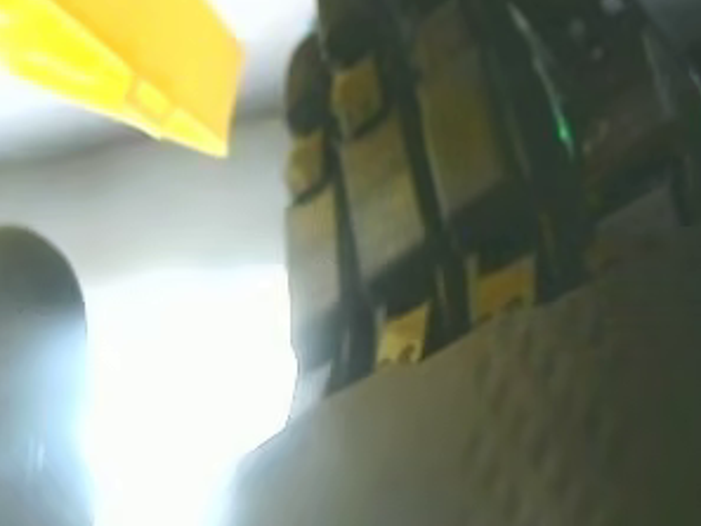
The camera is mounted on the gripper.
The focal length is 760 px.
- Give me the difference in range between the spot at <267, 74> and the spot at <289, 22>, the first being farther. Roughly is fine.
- 6 cm
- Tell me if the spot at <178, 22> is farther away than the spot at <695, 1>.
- no
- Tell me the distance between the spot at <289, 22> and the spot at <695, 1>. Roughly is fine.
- 18 cm
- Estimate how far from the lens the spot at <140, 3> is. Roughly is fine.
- 18 cm
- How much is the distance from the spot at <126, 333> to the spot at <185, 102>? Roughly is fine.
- 26 cm
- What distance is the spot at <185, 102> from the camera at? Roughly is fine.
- 21 cm
